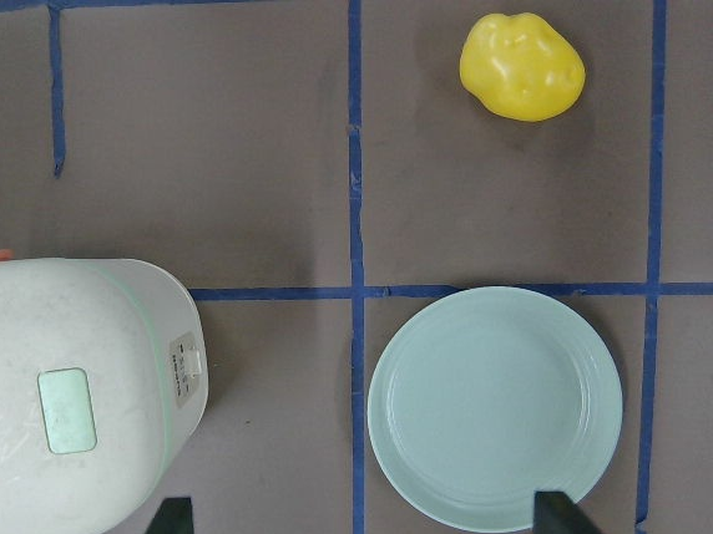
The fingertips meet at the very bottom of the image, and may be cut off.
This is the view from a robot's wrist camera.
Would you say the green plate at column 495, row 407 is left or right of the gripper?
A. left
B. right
B.

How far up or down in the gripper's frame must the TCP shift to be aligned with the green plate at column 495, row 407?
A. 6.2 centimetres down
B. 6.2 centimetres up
A.

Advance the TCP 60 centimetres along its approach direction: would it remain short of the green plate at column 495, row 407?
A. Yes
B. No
B.

